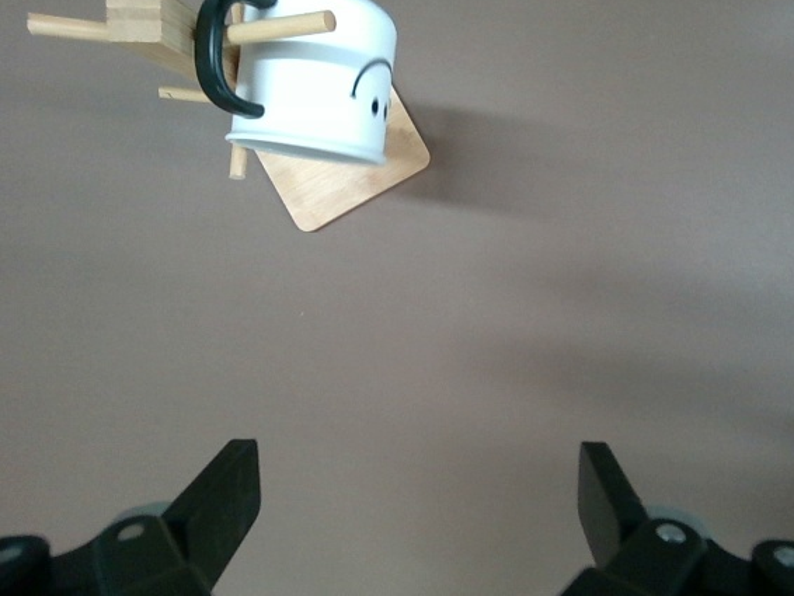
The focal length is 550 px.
**Question:** Should you shift left or right to be lined up with the cup? Reply in plain English.
**Answer:** Left, no doubt.

**Question:** In the direction the gripper is pointing, how far off is the cup? Reply in plain English.
**Answer:** 5.4in ahead.

